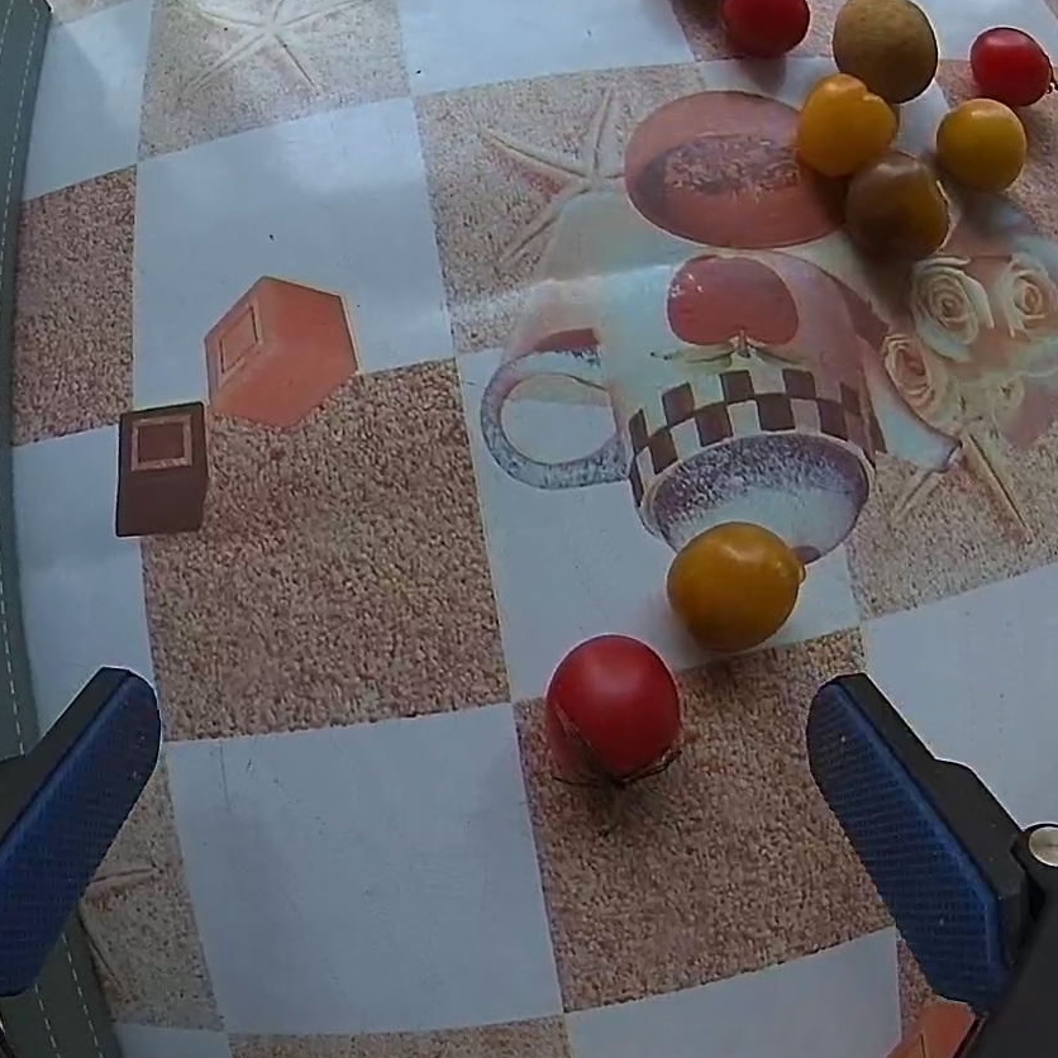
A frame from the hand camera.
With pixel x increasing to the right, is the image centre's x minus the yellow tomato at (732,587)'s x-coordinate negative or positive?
negative
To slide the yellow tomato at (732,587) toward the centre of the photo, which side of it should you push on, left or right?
right
